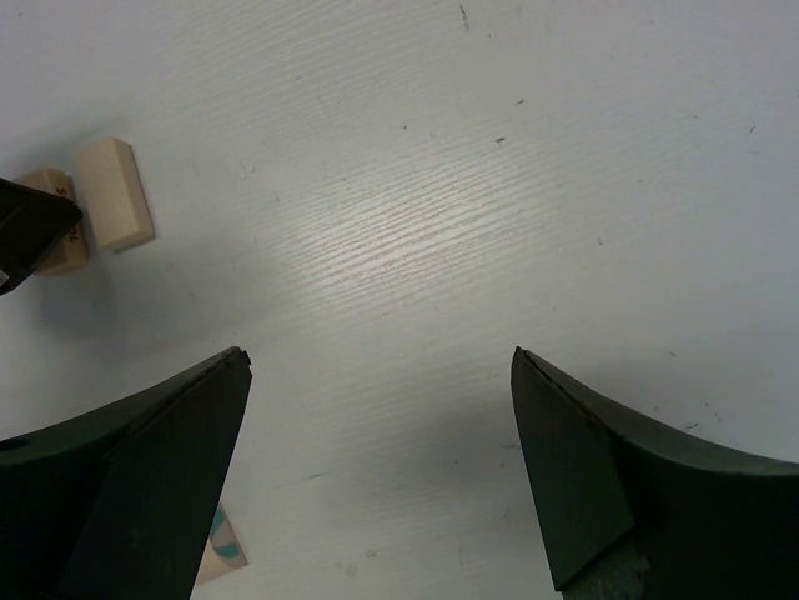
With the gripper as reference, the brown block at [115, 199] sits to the left.
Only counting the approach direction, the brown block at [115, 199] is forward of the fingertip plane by 14.3 cm.
